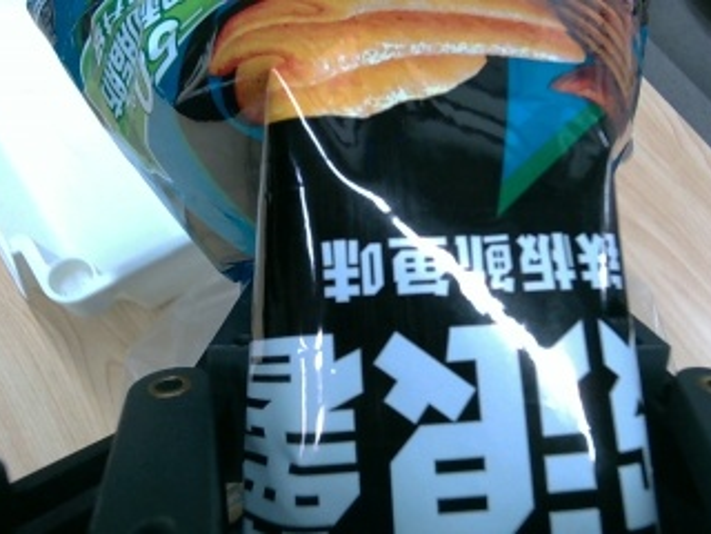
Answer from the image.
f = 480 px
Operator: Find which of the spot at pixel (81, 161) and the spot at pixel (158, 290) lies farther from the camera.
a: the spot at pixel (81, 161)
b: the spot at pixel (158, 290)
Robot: a
